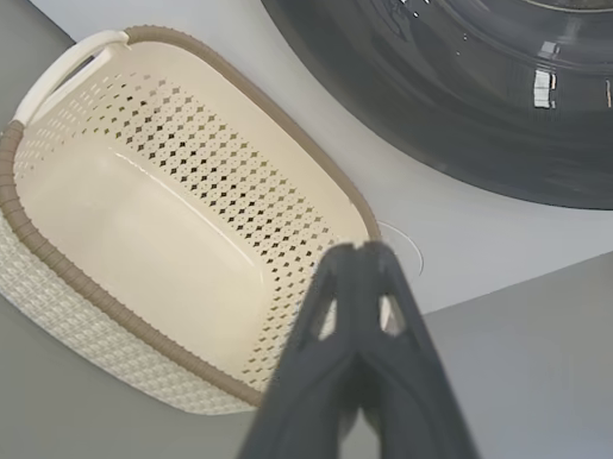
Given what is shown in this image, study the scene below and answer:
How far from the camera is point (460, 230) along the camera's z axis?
0.528 m

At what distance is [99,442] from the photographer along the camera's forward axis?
45.2 centimetres

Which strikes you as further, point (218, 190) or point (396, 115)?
point (218, 190)

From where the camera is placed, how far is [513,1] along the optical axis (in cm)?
39.8

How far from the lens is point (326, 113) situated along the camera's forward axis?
48.3 centimetres

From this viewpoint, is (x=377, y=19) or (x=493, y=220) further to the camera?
(x=493, y=220)

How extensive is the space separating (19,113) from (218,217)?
0.810 feet

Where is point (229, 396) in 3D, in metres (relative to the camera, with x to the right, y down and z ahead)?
(-0.049, 0.107, 0.400)

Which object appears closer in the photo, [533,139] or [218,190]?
[533,139]

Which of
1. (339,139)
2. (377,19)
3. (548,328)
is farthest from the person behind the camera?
(548,328)

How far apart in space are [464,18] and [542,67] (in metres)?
0.063

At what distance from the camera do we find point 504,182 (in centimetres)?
40.6

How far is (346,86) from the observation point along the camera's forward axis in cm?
40.1

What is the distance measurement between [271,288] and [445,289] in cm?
17.4

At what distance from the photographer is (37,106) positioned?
354 millimetres

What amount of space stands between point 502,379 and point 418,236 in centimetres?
36.2

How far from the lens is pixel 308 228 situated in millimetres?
549

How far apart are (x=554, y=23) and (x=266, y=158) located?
26.4cm

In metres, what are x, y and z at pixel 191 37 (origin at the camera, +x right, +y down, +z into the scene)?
(-0.090, -0.148, 0.450)

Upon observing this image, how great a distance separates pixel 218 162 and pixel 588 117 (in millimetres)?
316

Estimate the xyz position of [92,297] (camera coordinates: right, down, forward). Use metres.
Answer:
(-0.120, 0.038, 0.351)

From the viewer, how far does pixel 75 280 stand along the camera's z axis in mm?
349

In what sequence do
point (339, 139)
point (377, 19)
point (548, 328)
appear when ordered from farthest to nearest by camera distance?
point (548, 328)
point (339, 139)
point (377, 19)
